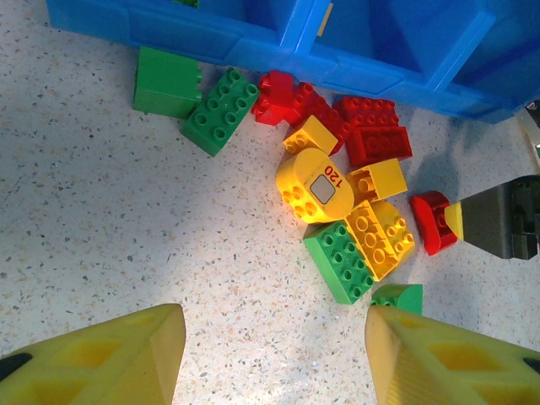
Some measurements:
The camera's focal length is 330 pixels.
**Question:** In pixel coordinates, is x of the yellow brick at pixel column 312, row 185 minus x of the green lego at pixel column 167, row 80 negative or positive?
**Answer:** positive

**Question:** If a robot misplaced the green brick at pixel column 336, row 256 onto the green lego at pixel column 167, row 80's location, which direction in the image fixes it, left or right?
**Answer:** right

